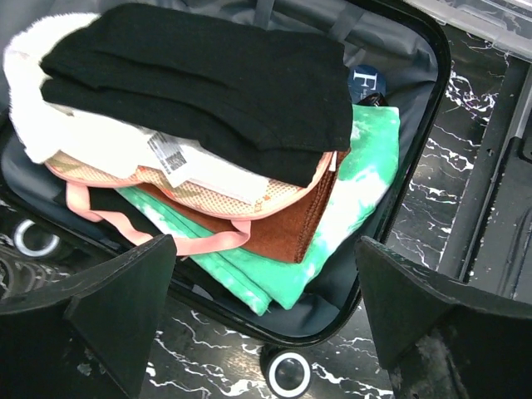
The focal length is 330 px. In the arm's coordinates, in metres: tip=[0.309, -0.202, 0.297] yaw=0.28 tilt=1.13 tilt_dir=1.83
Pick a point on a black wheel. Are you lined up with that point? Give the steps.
Black wheel: at (287, 371)
Where the gripper would land if lowered straight down: (257, 269)
Gap right in the picture ≈ 0.035 m
Gap up in the picture ≈ -0.107 m
Picture right, in the arm's axes = (cos(yaw), sin(yaw)) = (cos(0.28), sin(0.28)) = (0.961, 0.276)
Picture up, in the arm's axes = (-sin(yaw), cos(yaw)) = (-0.276, 0.961)
Move = gap right × picture right + gap up × picture up = 0.035 × (0.961, 0.276) + (-0.107) × (-0.276, 0.961) = (0.063, -0.093) m
New position = tip + move = (0.309, -0.202) + (0.063, -0.093) = (0.372, -0.295) m
Length of the move = √(0.063² + (-0.093)²) = 0.112 m
Lined up (within 0.02 m)? 0.112 ≥ 0.02, so no
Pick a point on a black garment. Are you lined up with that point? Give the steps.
Black garment: at (261, 96)
Where the gripper would land if lowered straight down: (257, 269)
Gap right in the picture ≈ 0.001 m
Gap up in the picture ≈ 0.154 m
Picture right, in the arm's axes = (cos(yaw), sin(yaw)) = (cos(0.28), sin(0.28)) = (0.961, 0.276)
Picture up, in the arm's axes = (-sin(yaw), cos(yaw)) = (-0.276, 0.961)
Move = gap right × picture right + gap up × picture up = 0.001 × (0.961, 0.276) + 0.154 × (-0.276, 0.961) = (-0.042, 0.148) m
New position = tip + move = (0.309, -0.202) + (-0.042, 0.148) = (0.267, -0.054) m
Length of the move = √((-0.042)² + 0.148²) = 0.154 m
Lined up (within 0.02 m)? 0.154 ≥ 0.02, so no
